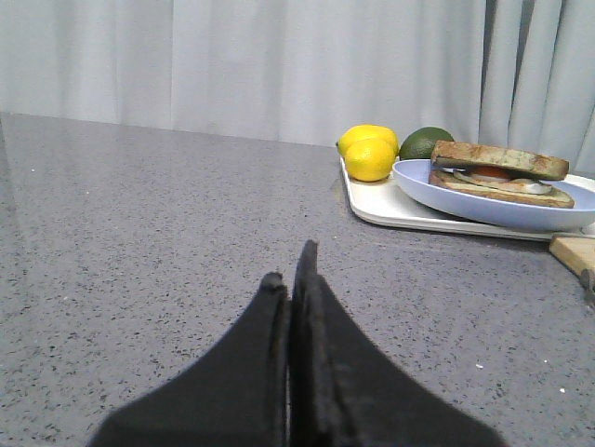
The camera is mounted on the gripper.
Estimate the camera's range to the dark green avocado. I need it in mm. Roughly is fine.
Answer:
approximately 629mm
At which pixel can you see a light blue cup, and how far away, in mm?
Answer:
No light blue cup in view, so I can't say.
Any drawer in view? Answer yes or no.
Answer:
no
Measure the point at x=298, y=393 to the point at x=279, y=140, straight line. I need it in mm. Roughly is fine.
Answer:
approximately 717mm
